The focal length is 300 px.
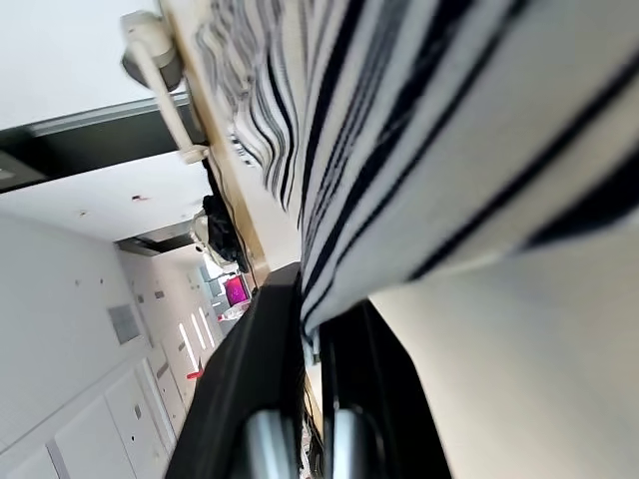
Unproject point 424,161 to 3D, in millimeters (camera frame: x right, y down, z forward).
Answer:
(21, -19, 60)

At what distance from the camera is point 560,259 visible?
5.3cm

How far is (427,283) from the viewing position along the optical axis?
0.087 metres

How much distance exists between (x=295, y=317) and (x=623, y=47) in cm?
7.0

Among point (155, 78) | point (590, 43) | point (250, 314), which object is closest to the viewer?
point (590, 43)

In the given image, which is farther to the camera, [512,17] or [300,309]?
[300,309]

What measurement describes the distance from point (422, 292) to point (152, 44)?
26.10 inches

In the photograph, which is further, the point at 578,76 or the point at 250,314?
the point at 250,314

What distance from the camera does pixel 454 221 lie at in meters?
0.061

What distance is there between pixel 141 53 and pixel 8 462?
2711 mm

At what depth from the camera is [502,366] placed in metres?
0.072

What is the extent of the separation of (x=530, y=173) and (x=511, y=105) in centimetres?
1.2

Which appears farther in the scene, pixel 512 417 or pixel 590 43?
pixel 512 417

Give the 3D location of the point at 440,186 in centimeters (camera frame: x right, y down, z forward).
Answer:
(2.4, -1.4, 6.0)

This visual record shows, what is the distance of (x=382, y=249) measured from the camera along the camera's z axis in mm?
69

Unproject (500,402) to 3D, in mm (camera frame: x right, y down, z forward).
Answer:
(46, 37, 77)

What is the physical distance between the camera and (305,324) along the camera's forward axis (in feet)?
0.229

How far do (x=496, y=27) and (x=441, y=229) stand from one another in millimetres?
35

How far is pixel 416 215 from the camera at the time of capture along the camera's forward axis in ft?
0.211

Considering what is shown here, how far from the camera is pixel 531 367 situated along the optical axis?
0.065m

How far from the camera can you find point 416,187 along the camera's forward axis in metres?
0.063

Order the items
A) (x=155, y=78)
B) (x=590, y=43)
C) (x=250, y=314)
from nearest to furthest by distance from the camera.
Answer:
(x=590, y=43) < (x=250, y=314) < (x=155, y=78)
